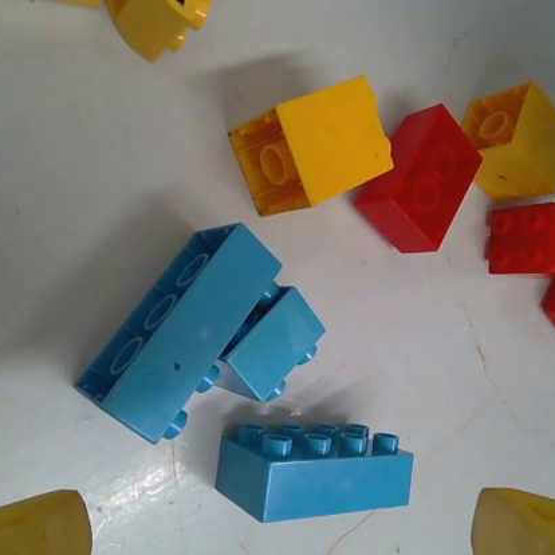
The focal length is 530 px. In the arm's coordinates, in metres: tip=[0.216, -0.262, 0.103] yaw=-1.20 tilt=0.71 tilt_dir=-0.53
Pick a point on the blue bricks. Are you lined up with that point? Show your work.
Blue bricks: at (314, 469)
Spot straight below the gripper: (159, 446)
Offset right in the picture ≈ 0.050 m
Offset up in the picture ≈ -0.014 m
Picture right, in the arm's axes = (cos(yaw), sin(yaw)) = (cos(-1.20), sin(-1.20)) = (0.362, -0.932)
Picture up, in the arm's axes = (-sin(yaw), cos(yaw)) = (0.932, 0.362)
Move = offset right × picture right + offset up × picture up = 0.050 × (0.362, -0.932) + (-0.014) × (0.932, 0.362) = (0.005, -0.052) m
Target = tip + move = (0.216, -0.262) + (0.005, -0.052) = (0.221, -0.314) m
Distance to move = √(0.005² + (-0.052)²) = 0.052 m
Lined up (within 0.02 m)? 0.052 ≥ 0.02, so no
